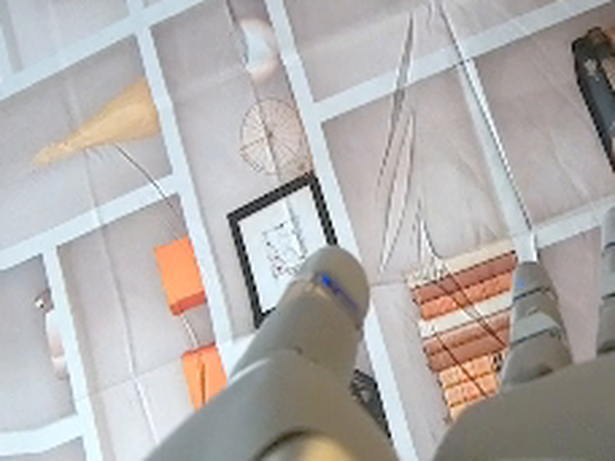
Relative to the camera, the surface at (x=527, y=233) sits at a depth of 19.0 inches.
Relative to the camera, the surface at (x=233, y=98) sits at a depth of 24.1 inches.
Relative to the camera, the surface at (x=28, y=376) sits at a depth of 27.5 inches.
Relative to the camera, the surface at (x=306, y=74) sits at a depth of 22.8 inches.
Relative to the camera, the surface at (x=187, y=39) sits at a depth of 25.1 inches.
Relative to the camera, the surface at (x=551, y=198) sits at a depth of 18.7 inches.
